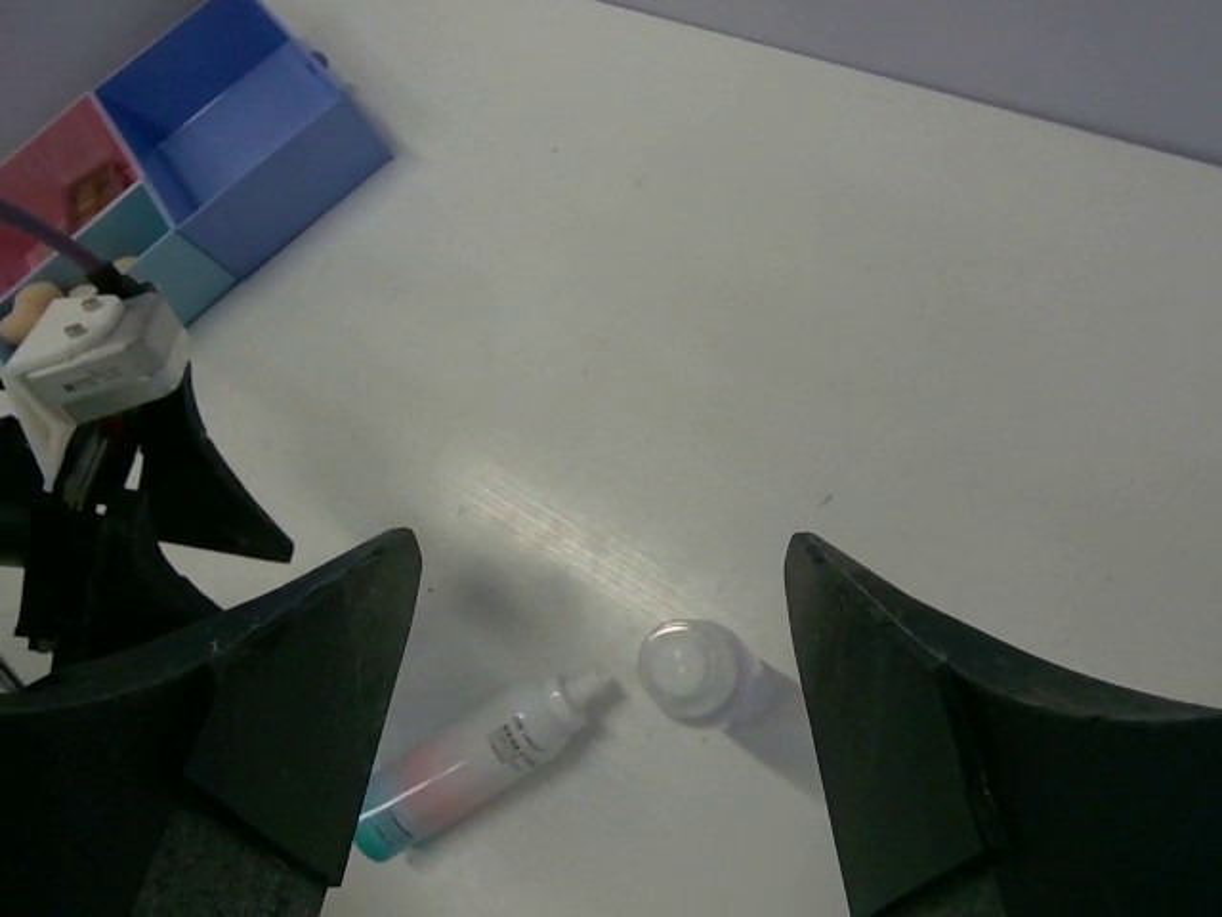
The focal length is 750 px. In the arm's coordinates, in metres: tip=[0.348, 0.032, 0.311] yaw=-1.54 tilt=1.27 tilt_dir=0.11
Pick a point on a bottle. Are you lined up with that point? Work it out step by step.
Bottle: pixel (694, 673)
Where the gripper would land, going straight down: (704, 647)
Error right in the picture ≈ -0.004 m
Error up in the picture ≈ -0.009 m
Picture right, in the arm's axes = (cos(yaw), sin(yaw)) = (cos(-1.54), sin(-1.54)) = (0.031, -1.000)
Picture up, in the arm's axes = (-sin(yaw), cos(yaw)) = (1.000, 0.031)
Move = error right × picture right + error up × picture up = -0.004 × (0.031, -1.000) + (-0.009) × (1.000, 0.031) = (-0.009, 0.004) m
Target = tip + move = (0.348, 0.032) + (-0.009, 0.004) = (0.339, 0.036) m
Distance to move = √((-0.009)² + 0.004²) = 0.010 m
Lined up (within 0.02 m)? 0.010 < 0.02, so yes
